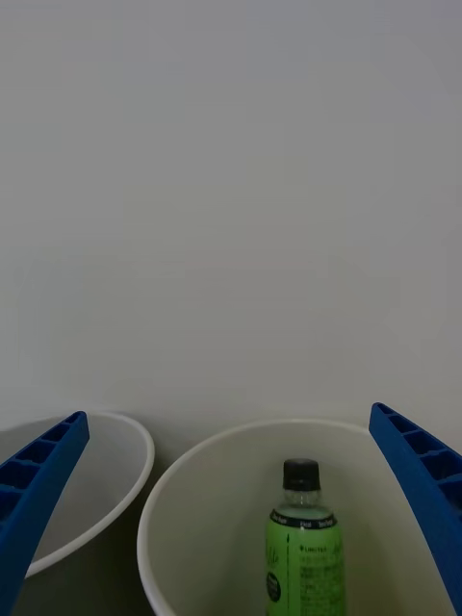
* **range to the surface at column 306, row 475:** 11 inches
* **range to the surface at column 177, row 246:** 13 inches
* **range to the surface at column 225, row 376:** 13 inches
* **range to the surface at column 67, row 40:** 12 inches
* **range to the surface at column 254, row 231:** 12 inches
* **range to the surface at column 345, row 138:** 11 inches
